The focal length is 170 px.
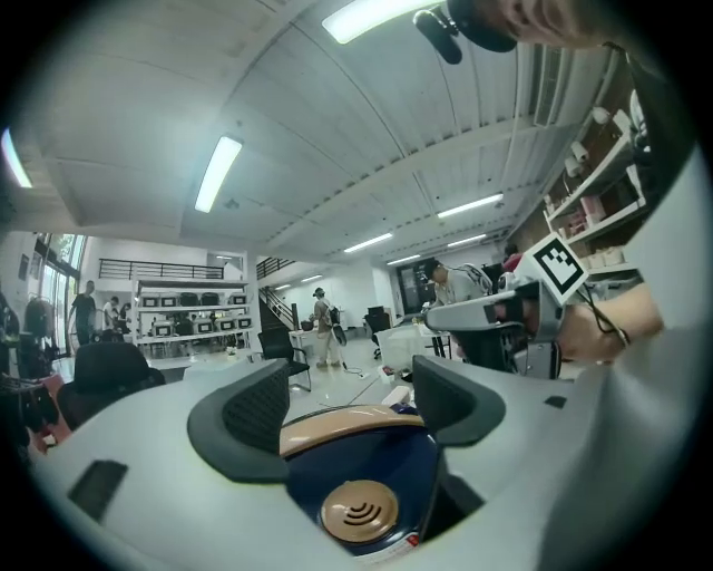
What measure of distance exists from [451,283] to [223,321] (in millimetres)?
3312

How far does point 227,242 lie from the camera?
288.3 cm

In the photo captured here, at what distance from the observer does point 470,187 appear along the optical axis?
2504 mm

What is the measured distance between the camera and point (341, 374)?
273.1cm

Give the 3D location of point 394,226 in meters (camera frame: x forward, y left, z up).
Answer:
(3.893, -0.963, 1.280)

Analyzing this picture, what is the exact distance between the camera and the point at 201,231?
2.401m

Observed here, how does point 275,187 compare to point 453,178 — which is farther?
point 453,178

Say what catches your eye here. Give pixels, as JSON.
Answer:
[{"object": "tan vent cap", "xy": [360, 510]}]

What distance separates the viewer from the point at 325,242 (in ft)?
13.750

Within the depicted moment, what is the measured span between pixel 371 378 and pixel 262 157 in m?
3.305

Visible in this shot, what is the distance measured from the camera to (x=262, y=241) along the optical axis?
11.458 ft

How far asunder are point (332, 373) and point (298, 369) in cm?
100.7

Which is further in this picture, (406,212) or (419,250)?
(419,250)

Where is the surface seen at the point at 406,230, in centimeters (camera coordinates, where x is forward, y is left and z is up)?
(410.3, -130.6, 127.1)

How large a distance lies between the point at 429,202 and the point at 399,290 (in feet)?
9.400

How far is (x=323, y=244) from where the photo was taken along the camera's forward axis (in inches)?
169.27

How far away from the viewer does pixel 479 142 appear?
4.438 feet
